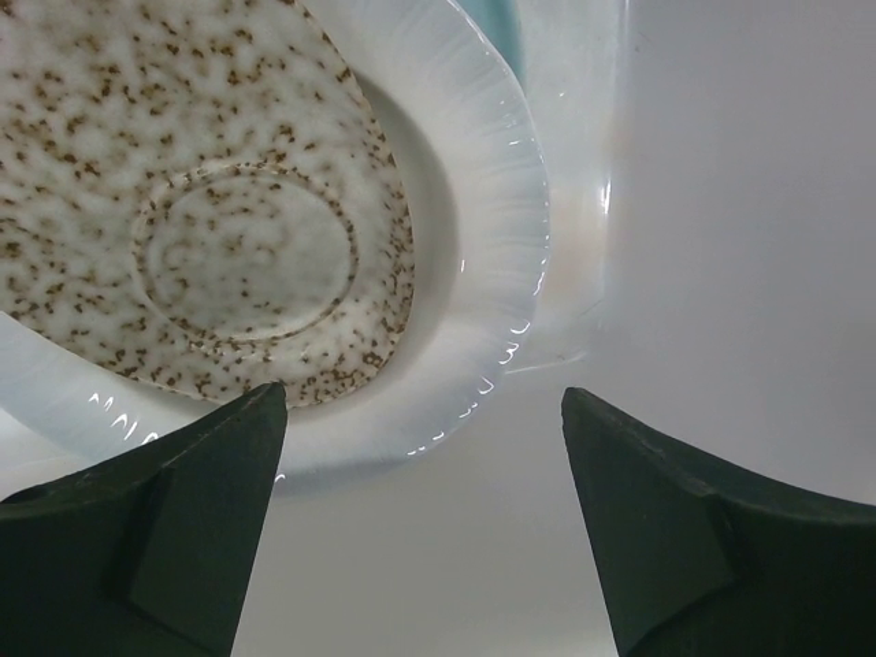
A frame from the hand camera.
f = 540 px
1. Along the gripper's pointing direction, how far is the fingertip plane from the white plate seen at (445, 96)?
Around 63 millimeters forward.
